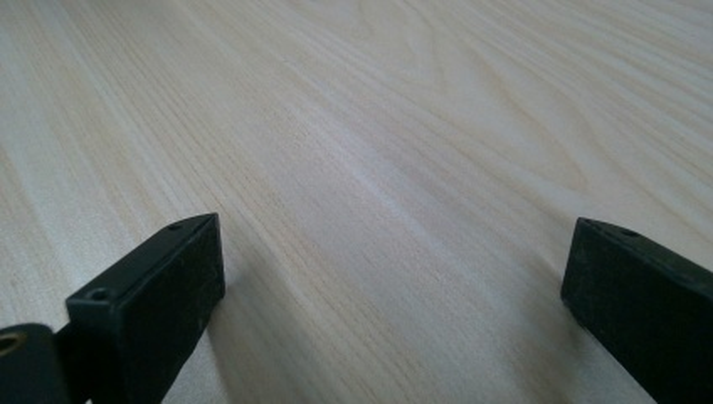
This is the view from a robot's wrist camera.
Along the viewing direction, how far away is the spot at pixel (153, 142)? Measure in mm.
121
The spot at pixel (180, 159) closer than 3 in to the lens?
No.
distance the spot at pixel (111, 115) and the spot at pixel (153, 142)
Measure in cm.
2.1
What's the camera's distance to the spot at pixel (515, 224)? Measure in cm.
10.8
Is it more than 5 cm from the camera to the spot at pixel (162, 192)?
Yes.
